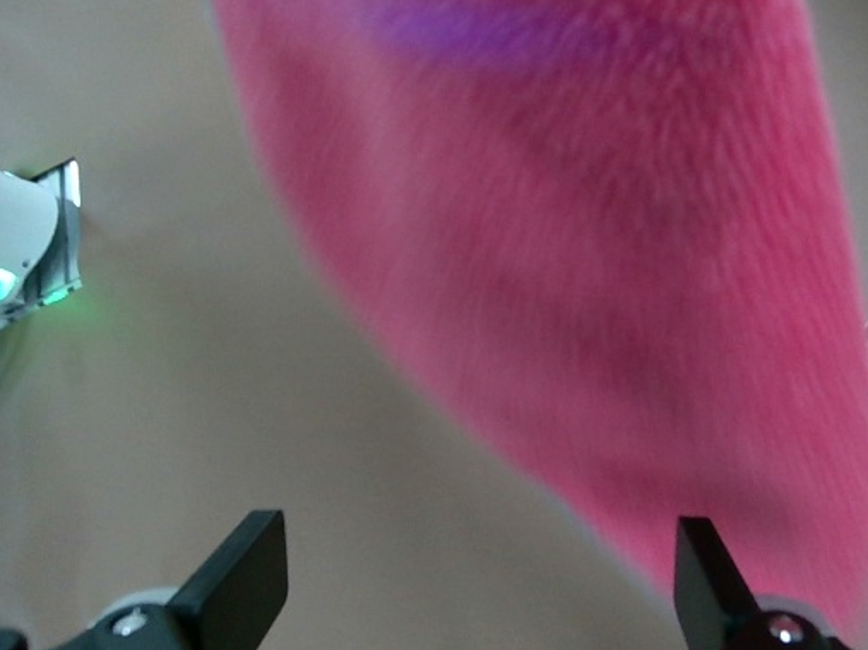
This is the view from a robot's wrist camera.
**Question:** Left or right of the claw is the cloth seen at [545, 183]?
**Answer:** right

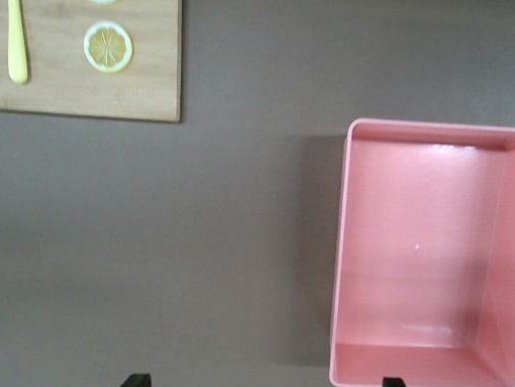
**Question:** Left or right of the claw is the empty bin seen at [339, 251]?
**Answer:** right

